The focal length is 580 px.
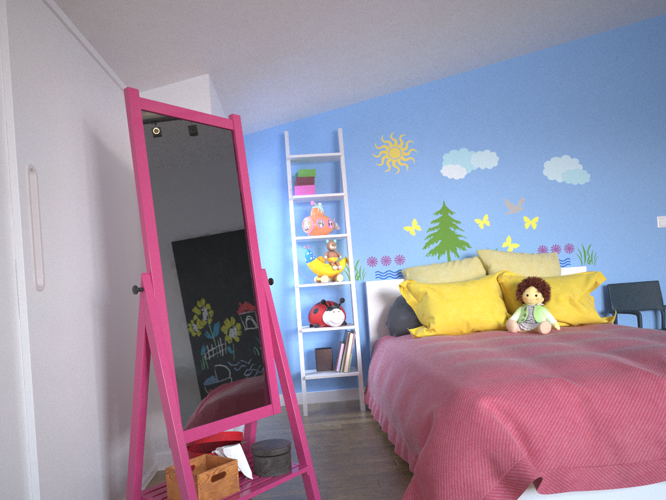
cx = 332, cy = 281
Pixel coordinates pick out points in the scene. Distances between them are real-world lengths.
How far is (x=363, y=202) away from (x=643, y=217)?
2.02m

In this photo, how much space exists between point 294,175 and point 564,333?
6.64 feet

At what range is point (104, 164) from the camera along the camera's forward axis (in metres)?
2.23

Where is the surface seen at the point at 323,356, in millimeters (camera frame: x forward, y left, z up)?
(3757, 62, -487)

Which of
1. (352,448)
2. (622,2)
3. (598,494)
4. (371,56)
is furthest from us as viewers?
(622,2)

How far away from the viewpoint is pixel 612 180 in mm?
4107

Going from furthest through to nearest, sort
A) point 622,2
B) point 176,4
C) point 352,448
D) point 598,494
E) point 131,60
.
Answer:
point 622,2, point 352,448, point 131,60, point 176,4, point 598,494

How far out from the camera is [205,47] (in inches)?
96.1

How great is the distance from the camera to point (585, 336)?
2.84 metres

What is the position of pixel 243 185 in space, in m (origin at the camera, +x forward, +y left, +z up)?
(2.17, 0.34, 0.36)

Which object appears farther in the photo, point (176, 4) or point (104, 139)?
point (104, 139)

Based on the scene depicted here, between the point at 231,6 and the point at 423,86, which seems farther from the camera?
the point at 423,86

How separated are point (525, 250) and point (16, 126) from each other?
11.0 ft

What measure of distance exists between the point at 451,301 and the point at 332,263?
824mm

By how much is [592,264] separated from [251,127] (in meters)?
2.57

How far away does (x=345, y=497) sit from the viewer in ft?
7.21

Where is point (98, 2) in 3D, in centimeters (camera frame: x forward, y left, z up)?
(189, 77, 91)

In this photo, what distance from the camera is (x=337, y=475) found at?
96.3 inches

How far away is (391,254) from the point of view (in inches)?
157

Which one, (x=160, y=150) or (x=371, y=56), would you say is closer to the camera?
(x=160, y=150)

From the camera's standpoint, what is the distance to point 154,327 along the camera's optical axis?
1753mm

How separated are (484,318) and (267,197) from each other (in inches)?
65.4

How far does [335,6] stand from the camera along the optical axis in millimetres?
2436
